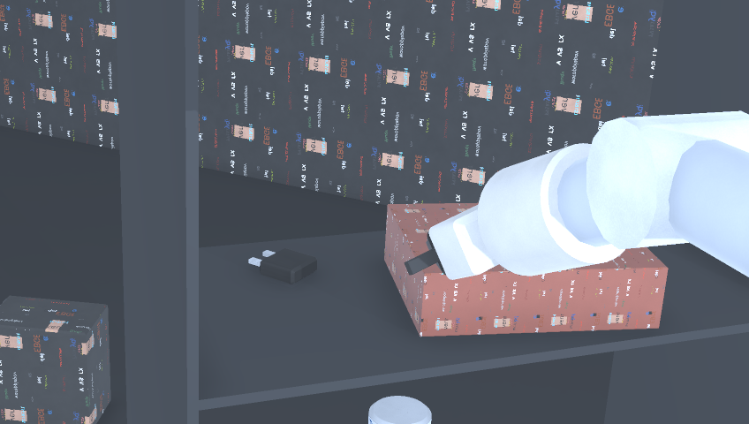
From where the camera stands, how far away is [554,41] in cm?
351.1

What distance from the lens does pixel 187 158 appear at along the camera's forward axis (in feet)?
2.563

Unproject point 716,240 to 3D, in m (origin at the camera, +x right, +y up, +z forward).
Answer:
(0.149, -0.013, 0.506)

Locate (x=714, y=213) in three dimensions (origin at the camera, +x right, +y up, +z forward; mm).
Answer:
(148, -1, 505)

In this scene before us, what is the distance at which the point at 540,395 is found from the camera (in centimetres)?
277.1

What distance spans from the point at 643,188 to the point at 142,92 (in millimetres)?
488

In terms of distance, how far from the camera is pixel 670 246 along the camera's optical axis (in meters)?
1.184

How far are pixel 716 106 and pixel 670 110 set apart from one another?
0.076m

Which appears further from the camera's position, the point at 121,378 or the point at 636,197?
the point at 121,378

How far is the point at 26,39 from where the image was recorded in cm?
434.3

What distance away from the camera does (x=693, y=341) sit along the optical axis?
1.207m

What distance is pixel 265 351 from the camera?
928 millimetres

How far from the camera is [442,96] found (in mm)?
3718

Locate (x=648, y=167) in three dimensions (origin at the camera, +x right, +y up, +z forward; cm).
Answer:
(12.9, 2.1, 54.5)

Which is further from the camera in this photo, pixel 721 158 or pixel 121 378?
pixel 121 378

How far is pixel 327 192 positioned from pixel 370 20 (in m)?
0.627

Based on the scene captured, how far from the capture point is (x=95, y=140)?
435.5 centimetres

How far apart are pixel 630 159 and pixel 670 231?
0.040 meters

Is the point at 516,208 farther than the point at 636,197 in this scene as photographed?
Yes

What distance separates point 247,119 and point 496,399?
168.3cm

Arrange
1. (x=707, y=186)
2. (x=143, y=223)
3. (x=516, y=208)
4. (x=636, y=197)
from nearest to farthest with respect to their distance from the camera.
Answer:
(x=707, y=186), (x=636, y=197), (x=516, y=208), (x=143, y=223)

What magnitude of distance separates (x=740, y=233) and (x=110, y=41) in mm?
3914

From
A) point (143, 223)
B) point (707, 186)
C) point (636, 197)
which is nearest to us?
point (707, 186)
